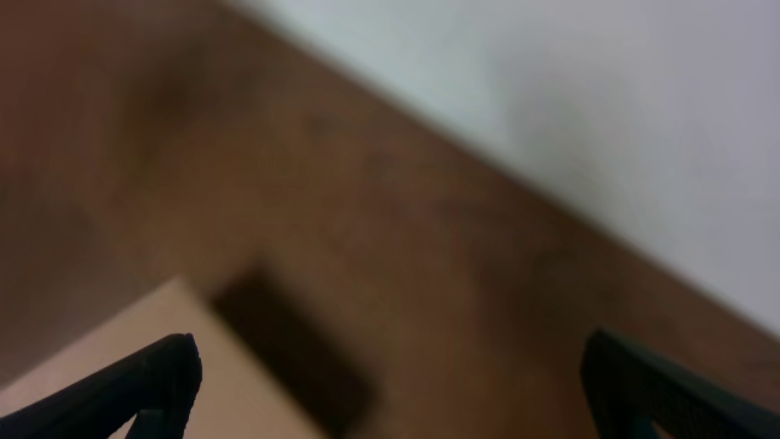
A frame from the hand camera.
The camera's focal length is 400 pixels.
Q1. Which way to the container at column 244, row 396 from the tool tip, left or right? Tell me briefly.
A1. Left!

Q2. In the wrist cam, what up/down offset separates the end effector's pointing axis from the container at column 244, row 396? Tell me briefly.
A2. Target offset 6.6 inches down.

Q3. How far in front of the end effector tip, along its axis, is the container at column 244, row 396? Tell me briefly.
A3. 5.3 inches forward.

